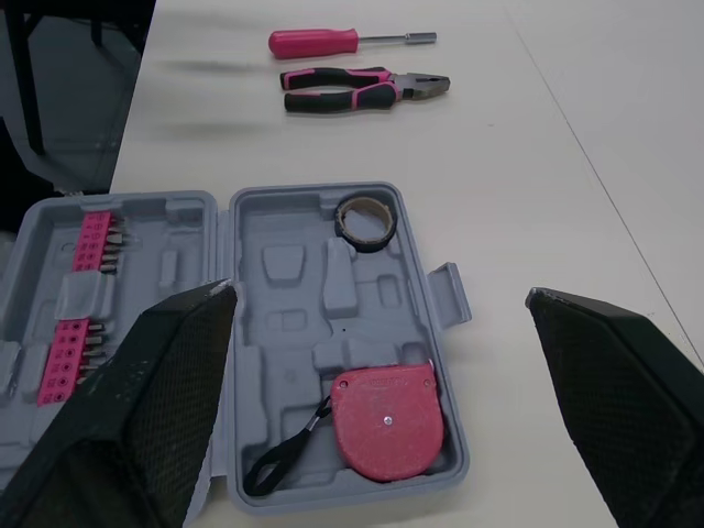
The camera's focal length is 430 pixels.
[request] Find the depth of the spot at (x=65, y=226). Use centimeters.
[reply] 28.0
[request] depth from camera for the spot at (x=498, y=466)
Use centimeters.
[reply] 23.4
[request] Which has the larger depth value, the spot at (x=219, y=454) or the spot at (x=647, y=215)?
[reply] spot at (x=647, y=215)
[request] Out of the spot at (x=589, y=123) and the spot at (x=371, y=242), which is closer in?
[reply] spot at (x=371, y=242)
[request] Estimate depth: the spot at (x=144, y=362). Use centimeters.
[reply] 6.2
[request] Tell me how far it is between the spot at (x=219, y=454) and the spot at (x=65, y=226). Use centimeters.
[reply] 18.7
